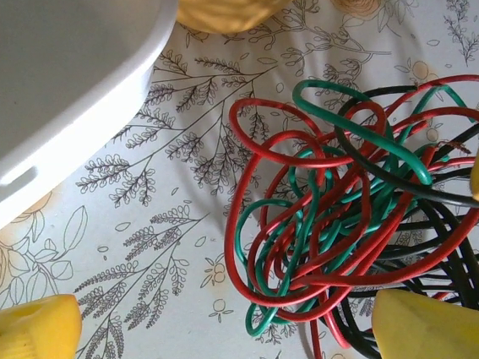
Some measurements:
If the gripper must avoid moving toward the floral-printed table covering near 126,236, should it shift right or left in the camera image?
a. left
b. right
b. right
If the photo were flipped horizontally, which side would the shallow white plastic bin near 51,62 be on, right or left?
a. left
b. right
b. right
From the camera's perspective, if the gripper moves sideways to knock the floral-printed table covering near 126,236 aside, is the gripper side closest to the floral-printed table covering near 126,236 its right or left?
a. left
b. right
a. left
